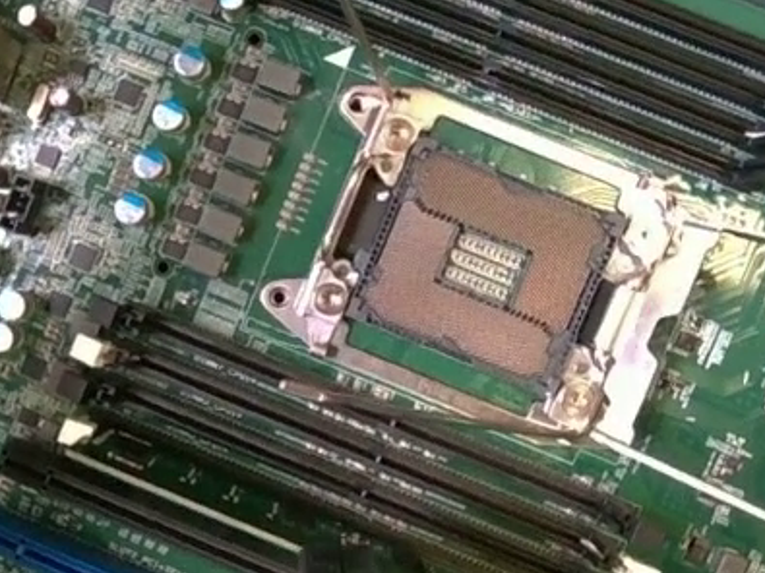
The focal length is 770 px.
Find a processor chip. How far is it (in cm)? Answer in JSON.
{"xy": [483, 270], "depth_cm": 20.3}
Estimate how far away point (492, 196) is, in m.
0.202
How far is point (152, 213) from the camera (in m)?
0.207
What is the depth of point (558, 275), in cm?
20.1
